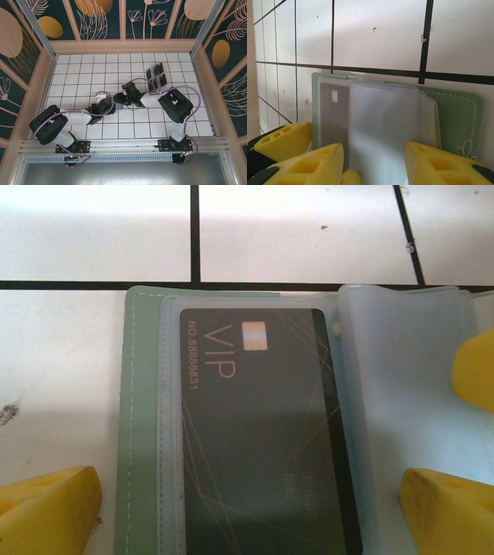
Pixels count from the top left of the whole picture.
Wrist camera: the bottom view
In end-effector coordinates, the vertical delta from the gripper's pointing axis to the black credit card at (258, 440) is 0.01 metres up.
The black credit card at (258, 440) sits 0.10 metres from the camera.
